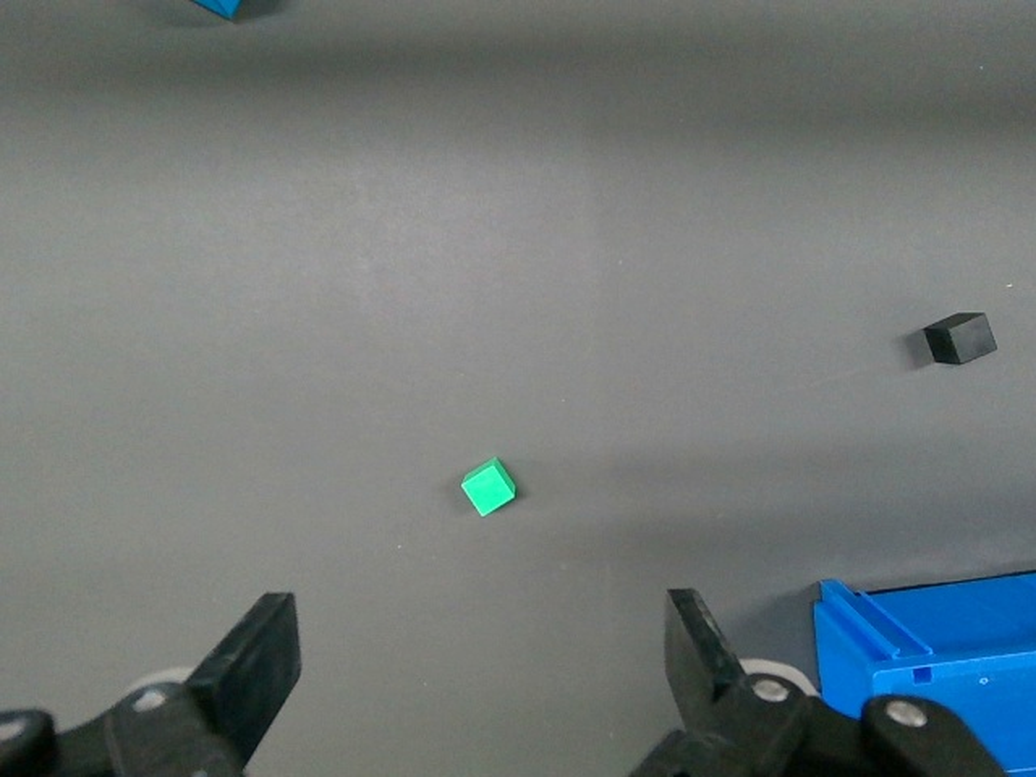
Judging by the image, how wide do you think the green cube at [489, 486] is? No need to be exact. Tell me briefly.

Maybe 4 centimetres.

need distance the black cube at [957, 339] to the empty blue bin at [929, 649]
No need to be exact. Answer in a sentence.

I get 26 centimetres.

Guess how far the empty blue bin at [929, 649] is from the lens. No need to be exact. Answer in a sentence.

Its depth is about 50 centimetres.

